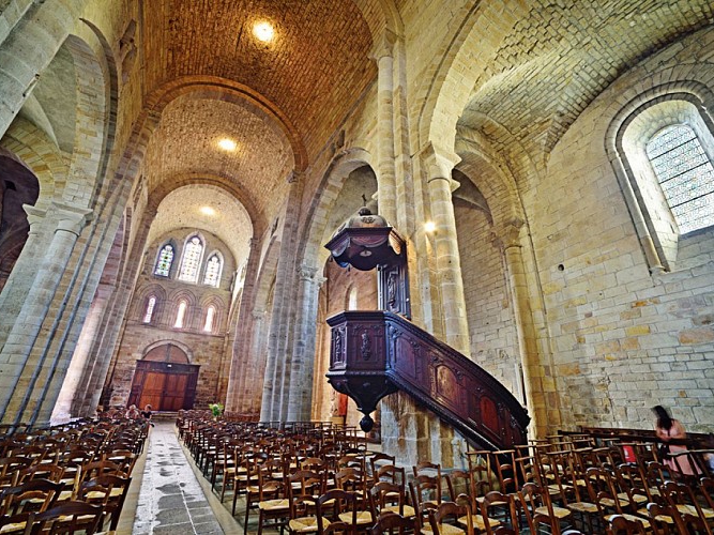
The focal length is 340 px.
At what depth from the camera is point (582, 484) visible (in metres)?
3.67

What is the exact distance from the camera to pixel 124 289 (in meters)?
13.0

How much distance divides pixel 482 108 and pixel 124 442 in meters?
9.46

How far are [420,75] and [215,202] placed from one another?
14.1m

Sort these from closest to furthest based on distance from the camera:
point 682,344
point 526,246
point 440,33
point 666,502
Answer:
point 666,502 < point 682,344 < point 440,33 < point 526,246

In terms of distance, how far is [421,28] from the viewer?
7.10 meters

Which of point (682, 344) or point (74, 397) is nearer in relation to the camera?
point (682, 344)

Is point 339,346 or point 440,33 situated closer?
point 339,346

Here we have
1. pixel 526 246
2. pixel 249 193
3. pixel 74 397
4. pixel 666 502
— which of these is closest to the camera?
pixel 666 502

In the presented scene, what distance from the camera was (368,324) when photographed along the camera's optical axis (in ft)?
14.0

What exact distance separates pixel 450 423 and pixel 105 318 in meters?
12.5

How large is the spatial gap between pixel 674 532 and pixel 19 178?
15079 millimetres

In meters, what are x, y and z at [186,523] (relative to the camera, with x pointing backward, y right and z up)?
(-2.98, -1.44, -2.18)

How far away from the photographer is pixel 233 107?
1236 cm

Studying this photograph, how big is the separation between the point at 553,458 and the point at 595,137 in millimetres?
6939

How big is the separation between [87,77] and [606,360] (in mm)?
11208

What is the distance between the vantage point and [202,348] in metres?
20.7

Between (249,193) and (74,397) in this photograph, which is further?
(249,193)

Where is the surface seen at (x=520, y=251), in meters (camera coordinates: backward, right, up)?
(-8.32, 4.04, 0.38)

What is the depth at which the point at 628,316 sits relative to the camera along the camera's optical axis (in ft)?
20.2

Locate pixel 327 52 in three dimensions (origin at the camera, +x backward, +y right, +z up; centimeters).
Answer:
(-979, -83, 608)

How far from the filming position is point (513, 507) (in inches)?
83.4

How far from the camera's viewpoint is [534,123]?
26.6 feet
